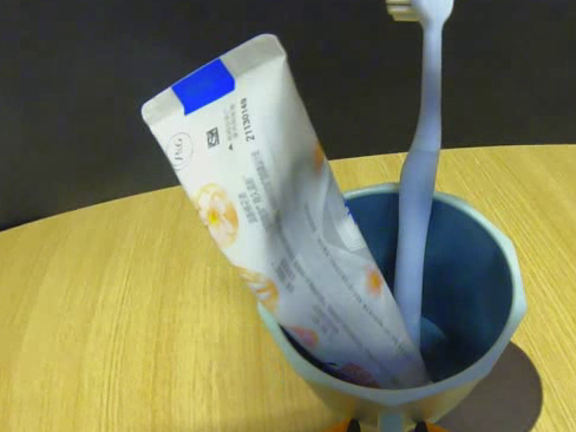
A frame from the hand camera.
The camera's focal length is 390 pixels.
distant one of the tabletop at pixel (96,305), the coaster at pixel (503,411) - the tabletop
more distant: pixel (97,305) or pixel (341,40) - pixel (97,305)
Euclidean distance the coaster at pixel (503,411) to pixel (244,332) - 18.6 cm
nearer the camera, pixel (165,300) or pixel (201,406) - pixel (201,406)
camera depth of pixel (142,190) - 39.2 cm
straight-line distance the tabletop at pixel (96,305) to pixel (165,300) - 7.4 cm
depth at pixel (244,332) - 26.0 cm
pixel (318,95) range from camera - 30.2 cm
